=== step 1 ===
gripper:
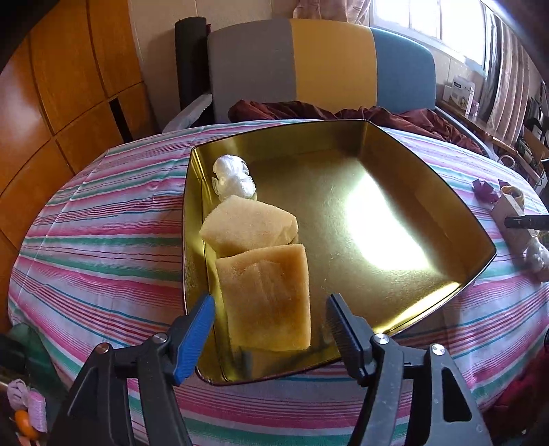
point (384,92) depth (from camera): 0.681 meters
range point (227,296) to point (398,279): 0.151 meters
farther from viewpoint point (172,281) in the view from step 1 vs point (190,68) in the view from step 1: Point (190,68) in the view from step 1
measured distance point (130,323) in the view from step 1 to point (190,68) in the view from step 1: 1.072 meters
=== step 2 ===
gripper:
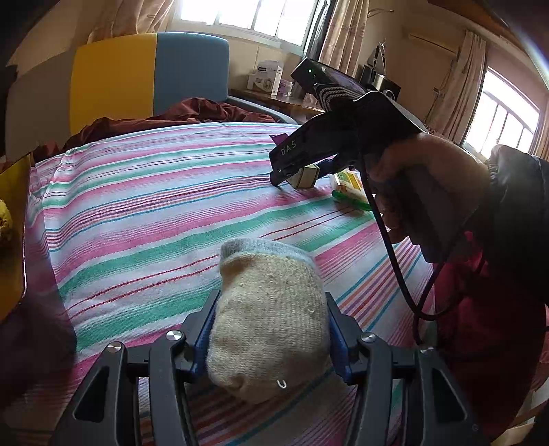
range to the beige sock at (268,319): 0.081 meters
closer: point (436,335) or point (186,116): Point (436,335)
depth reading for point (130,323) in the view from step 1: 0.163 meters
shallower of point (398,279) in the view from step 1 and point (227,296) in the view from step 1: Point (227,296) in the view from step 1
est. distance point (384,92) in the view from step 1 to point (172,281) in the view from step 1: 1.061 meters
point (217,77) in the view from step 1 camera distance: 0.710 meters
